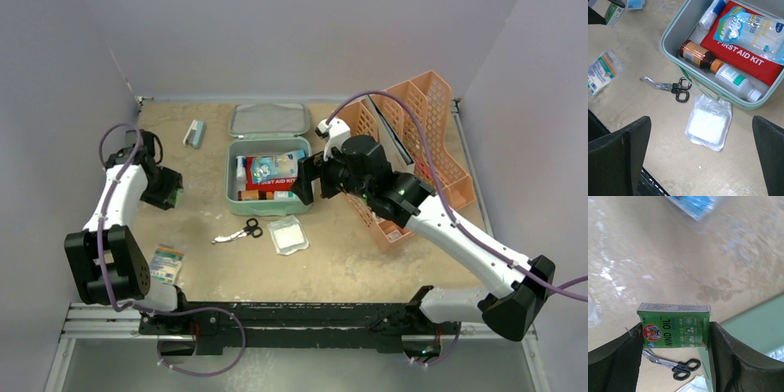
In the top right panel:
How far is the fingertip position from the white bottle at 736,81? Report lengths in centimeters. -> 22 cm
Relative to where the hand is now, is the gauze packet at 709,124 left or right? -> right
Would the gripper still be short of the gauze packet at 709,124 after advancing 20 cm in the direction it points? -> nope
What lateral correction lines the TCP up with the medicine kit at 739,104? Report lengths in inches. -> right: 3 in
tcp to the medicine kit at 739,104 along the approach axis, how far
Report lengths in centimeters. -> 12 cm
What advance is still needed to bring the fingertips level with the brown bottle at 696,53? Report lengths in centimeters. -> 24 cm
